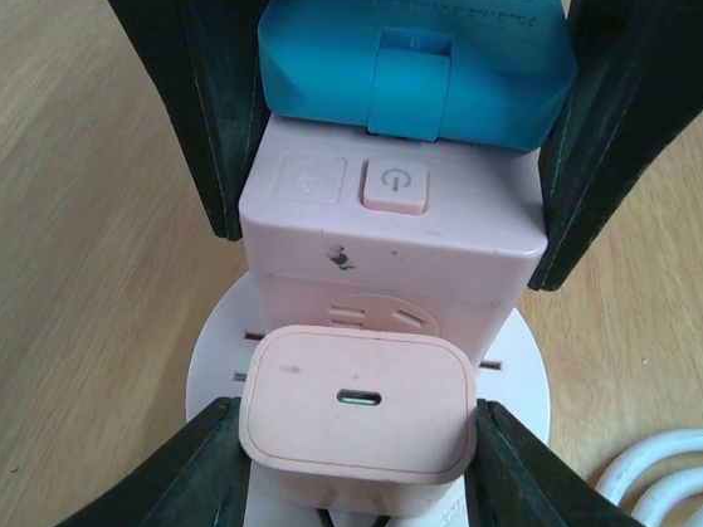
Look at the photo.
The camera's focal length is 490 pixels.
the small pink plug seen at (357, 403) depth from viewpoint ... 90 millimeters
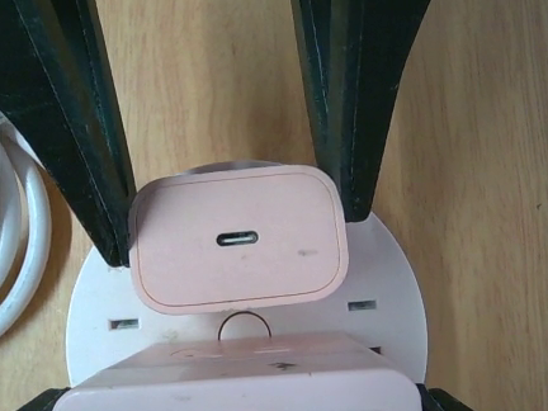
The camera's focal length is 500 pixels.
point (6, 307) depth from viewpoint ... 160 millimeters
